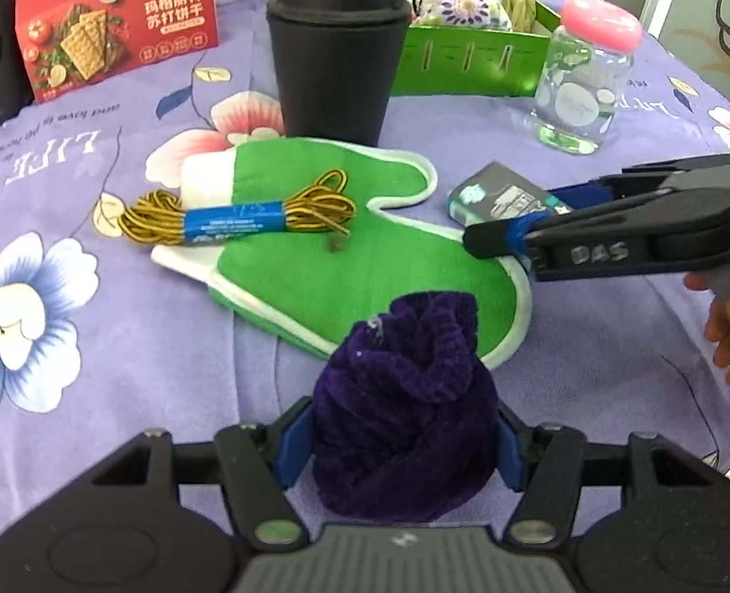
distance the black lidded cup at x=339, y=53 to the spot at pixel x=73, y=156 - 24 centimeters
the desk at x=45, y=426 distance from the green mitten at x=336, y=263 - 17 centimeters
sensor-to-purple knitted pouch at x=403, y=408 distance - 12 centimeters
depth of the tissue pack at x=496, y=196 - 23 centimeters
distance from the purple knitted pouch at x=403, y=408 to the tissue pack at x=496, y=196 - 15 centimeters
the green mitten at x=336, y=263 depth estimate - 20 centimeters
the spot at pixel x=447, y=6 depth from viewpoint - 27 centimeters
